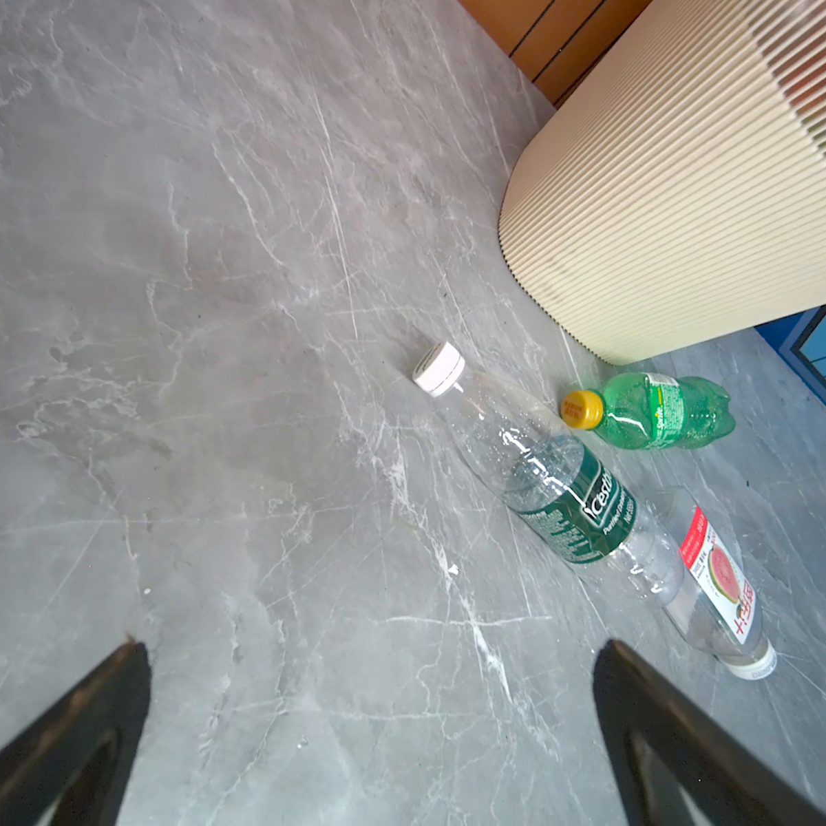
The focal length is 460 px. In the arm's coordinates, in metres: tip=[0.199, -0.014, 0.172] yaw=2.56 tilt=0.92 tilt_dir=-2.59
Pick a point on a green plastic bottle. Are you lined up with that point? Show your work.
Green plastic bottle: at (649, 411)
Going straight down, the gripper lands at: (207, 619)
Gap right in the picture ≈ 0.320 m
Gap up in the picture ≈ 0.136 m
Picture right, in the arm's axes = (cos(yaw), sin(yaw)) = (cos(2.56), sin(2.56)) = (-0.836, 0.549)
Picture up, in the arm's axes = (-sin(yaw), cos(yaw)) = (-0.549, -0.836)
Move = gap right × picture right + gap up × picture up = 0.320 × (-0.836, 0.549) + 0.136 × (-0.549, -0.836) = (-0.342, 0.062) m
Target = tip + move = (0.199, -0.014) + (-0.342, 0.062) = (-0.143, 0.048) m
Length of the move = √((-0.342)² + 0.062²) = 0.348 m
Lined up (within 0.02 m)? 0.348 ≥ 0.02, so no
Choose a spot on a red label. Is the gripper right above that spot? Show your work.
Red label: at (690, 548)
Going straight down, the gripper lands at: (207, 619)
Gap right in the picture ≈ 0.349 m
Gap up in the picture ≈ 0.037 m
Picture right, in the arm's axes = (cos(yaw), sin(yaw)) = (cos(2.56), sin(2.56)) = (-0.836, 0.549)
Picture up, in the arm's axes = (-sin(yaw), cos(yaw)) = (-0.549, -0.836)
Move = gap right × picture right + gap up × picture up = 0.349 × (-0.836, 0.549) + 0.037 × (-0.549, -0.836) = (-0.312, 0.161) m
Target = tip + move = (0.199, -0.014) + (-0.312, 0.161) = (-0.113, 0.147) m
Length of the move = √((-0.312)² + 0.161²) = 0.351 m
Lined up (within 0.02 m)? 0.351 ≥ 0.02, so no
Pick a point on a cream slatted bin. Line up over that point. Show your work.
Cream slatted bin: at (782, 156)
Going straight down, the gripper lands at: (207, 619)
Gap right in the picture ≈ 0.238 m
Gap up in the picture ≈ 0.217 m
Picture right, in the arm's axes = (cos(yaw), sin(yaw)) = (cos(2.56), sin(2.56)) = (-0.836, 0.549)
Picture up, in the arm's axes = (-sin(yaw), cos(yaw)) = (-0.549, -0.836)
Move = gap right × picture right + gap up × picture up = 0.238 × (-0.836, 0.549) + 0.217 × (-0.549, -0.836) = (-0.318, -0.051) m
Target = tip + move = (0.199, -0.014) + (-0.318, -0.051) = (-0.119, -0.065) m
Length of the move = √((-0.318)² + (-0.051)²) = 0.322 m
Lined up to begin with (within 0.02 m)? 0.322 ≥ 0.02, so no
